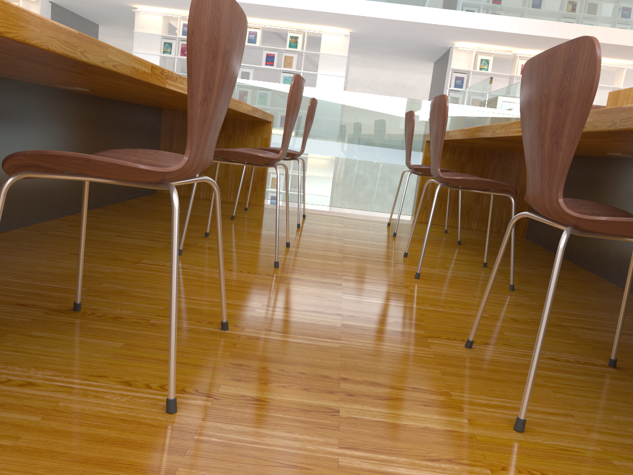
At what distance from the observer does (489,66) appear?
921 cm

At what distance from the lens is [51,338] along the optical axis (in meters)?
1.14

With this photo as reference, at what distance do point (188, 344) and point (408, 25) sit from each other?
8015mm

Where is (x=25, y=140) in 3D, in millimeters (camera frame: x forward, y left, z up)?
(2096, 1114, 370)

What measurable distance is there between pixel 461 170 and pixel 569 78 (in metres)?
2.82

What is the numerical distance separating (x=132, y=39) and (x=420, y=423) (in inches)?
549

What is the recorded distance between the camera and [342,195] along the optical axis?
3.81 metres

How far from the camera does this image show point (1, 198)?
0.91 metres

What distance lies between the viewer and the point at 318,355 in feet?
4.01

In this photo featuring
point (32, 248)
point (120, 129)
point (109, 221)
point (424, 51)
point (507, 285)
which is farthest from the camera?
point (424, 51)

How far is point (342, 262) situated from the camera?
87.2 inches

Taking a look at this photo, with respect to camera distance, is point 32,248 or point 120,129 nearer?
point 32,248

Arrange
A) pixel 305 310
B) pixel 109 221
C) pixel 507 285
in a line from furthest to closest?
pixel 109 221
pixel 507 285
pixel 305 310

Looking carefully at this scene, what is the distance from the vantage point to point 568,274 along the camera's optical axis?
2529 millimetres

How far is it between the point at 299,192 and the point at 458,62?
7.52 m

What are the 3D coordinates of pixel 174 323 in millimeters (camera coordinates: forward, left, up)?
(902, 233, -141)

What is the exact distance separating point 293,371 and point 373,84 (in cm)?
1289

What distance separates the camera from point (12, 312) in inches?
49.6

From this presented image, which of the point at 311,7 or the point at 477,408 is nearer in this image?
the point at 477,408

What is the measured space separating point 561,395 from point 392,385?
369 mm

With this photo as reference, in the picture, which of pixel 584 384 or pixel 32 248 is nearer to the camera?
pixel 584 384

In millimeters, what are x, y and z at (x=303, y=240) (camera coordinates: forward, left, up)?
(2603, 63, -13)

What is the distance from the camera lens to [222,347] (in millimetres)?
1198
